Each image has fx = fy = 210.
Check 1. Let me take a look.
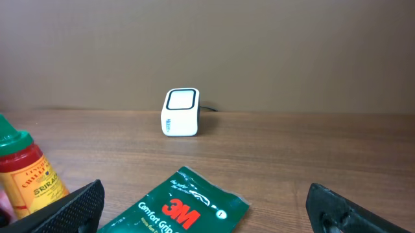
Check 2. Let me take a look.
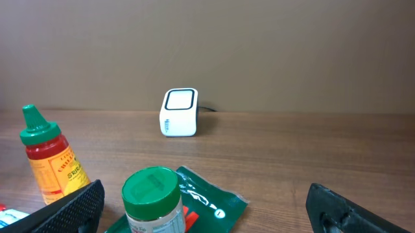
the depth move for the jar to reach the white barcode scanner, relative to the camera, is farther
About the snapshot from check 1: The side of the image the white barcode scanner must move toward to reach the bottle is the left.
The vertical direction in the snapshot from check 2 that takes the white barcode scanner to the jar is down.
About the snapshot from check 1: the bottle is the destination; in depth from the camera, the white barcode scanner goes closer
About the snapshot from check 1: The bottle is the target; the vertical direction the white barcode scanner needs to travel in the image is down.
